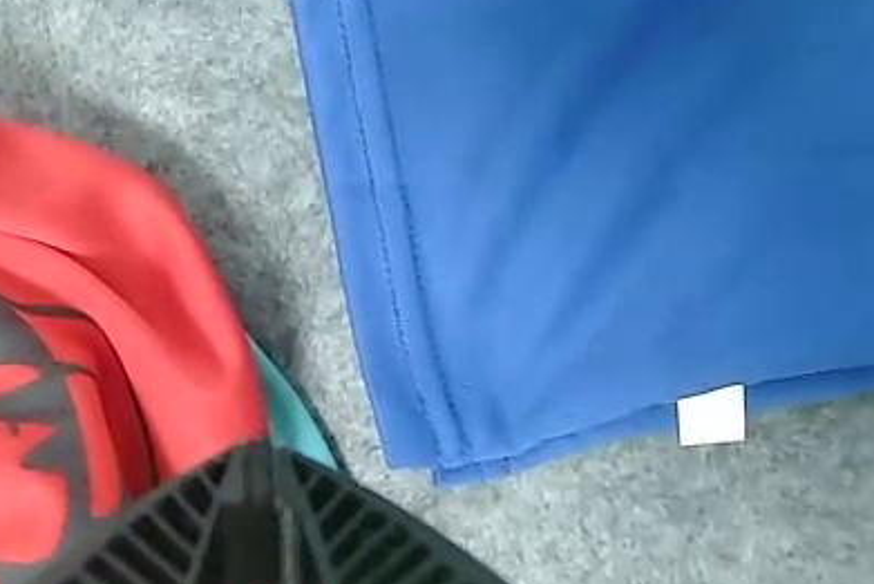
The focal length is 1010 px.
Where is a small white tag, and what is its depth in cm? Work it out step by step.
Pixel: (707, 417)
Edges: (678, 415), (745, 415)
Apparent size = 745 - 678 = 67 px
True size ≈ 1.5 cm
Depth = focal length × true size / apparent size = 1010 × 1.5 / 67 = 22.6 cm
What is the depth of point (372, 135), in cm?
24.3
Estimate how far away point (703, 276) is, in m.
0.231
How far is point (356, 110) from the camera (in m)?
0.244
